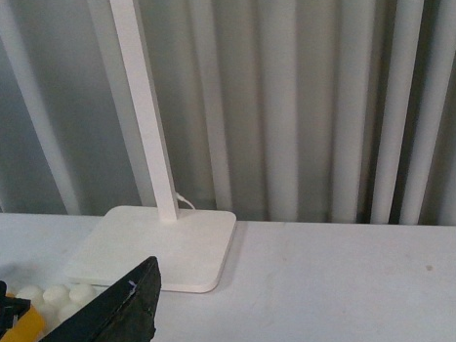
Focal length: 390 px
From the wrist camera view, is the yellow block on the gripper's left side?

Yes

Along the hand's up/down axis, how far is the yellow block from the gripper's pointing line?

Down 25.0 centimeters

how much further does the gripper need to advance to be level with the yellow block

17.2 centimeters

